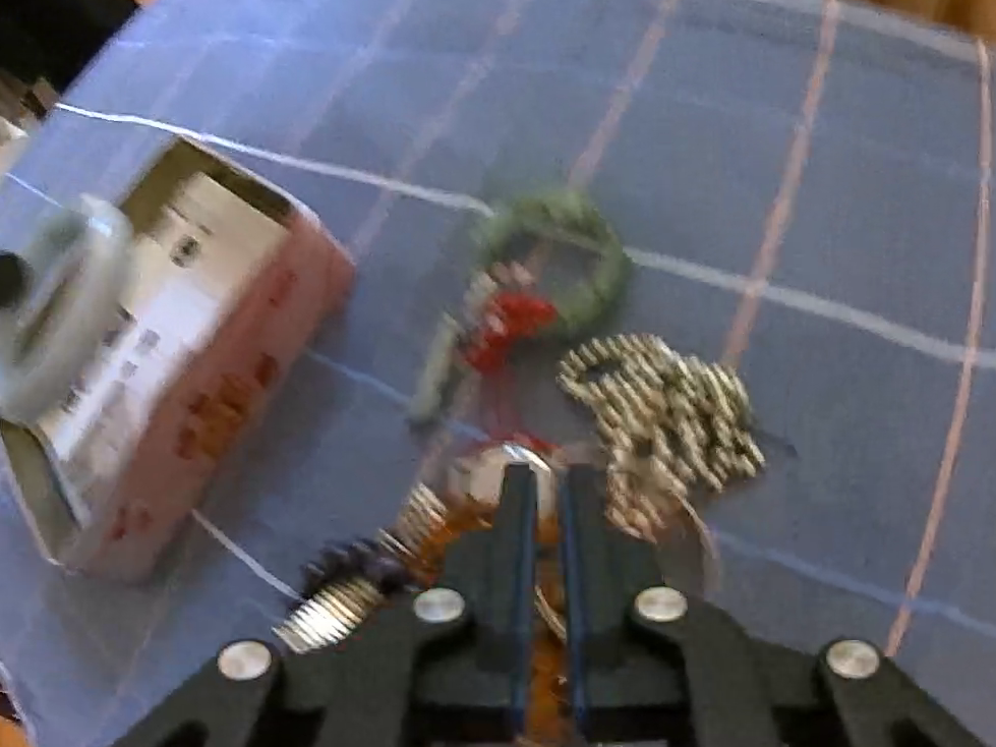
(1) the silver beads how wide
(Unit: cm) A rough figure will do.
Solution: 6 cm
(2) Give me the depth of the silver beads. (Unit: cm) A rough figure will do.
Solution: 21 cm
